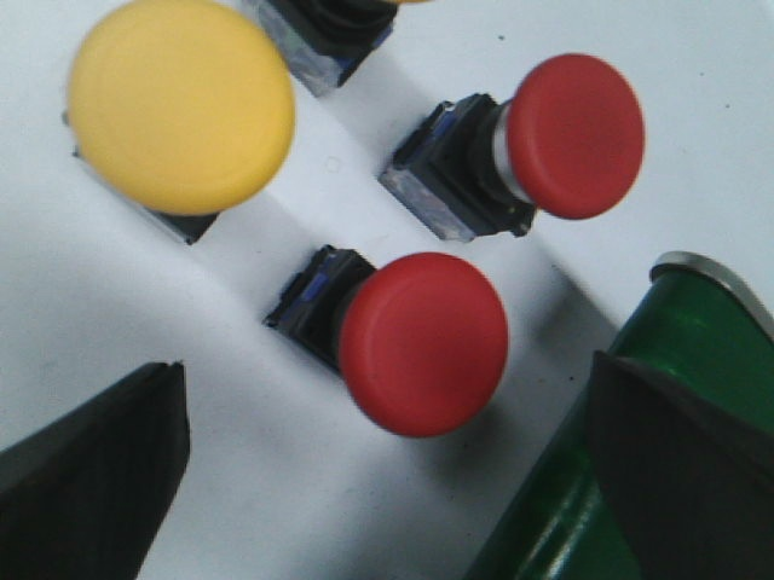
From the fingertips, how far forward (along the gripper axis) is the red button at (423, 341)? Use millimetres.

About 13 mm, forward only.

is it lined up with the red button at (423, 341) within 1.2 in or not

Yes

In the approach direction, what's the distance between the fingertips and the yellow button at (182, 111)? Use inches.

Around 0.4 in to go.

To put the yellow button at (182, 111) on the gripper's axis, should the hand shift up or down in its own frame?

It's up.

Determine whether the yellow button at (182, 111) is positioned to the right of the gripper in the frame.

No

